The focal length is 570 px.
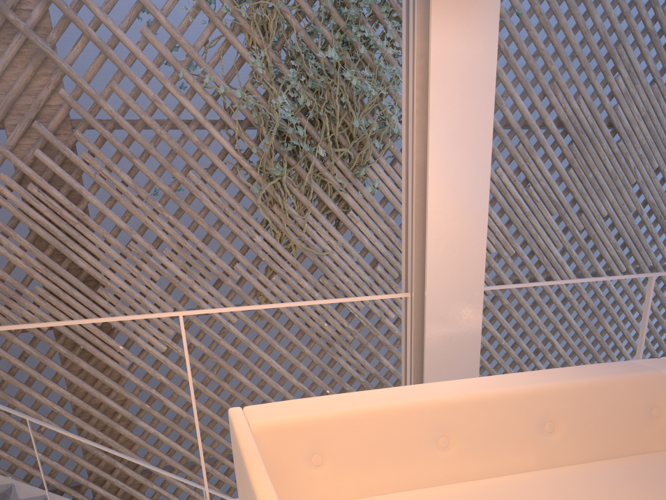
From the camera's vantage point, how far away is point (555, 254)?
11.5 feet

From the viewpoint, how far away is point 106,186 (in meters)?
2.65

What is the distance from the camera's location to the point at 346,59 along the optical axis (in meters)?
3.02

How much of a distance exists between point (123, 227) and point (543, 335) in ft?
11.7

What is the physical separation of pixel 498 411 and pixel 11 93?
234 centimetres

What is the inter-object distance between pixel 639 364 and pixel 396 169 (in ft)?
6.63

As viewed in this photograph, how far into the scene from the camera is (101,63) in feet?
8.91

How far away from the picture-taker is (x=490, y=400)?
3.47 feet

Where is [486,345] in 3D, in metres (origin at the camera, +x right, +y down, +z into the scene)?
(0.88, 0.52, 3.36)

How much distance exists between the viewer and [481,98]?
4.70ft

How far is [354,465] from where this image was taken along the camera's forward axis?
38.0 inches

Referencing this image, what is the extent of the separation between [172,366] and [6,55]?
1.29 meters

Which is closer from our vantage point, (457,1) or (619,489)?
(619,489)

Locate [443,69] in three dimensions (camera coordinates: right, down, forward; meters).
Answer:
(0.23, -0.34, 1.41)

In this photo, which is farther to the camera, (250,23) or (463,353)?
(250,23)

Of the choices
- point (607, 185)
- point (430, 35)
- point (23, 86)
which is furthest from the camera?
point (607, 185)

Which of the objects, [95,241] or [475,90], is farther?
[95,241]

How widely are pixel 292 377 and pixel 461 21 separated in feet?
6.25

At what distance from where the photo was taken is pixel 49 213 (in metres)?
2.57

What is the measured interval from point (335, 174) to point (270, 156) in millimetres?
319

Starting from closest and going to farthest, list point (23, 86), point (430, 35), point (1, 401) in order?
point (430, 35), point (23, 86), point (1, 401)

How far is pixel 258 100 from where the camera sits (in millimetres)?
2880

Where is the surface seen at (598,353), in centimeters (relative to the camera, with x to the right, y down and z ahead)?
(171, 63, 374)
